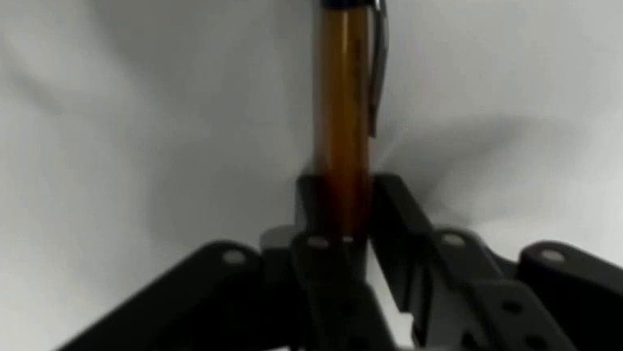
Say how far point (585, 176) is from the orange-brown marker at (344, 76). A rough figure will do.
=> About 74 millimetres
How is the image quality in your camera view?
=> Blurry and rather dim, with soft shadows.
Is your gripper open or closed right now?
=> My gripper is mostly closed, with its fingers close together around the end of a pen-like object.
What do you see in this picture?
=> A black gripper reaches in from the bottom edge, its fingers around the lower end of an orange-brown pen-like object with a dark clip, against a plain pale grey-white background.
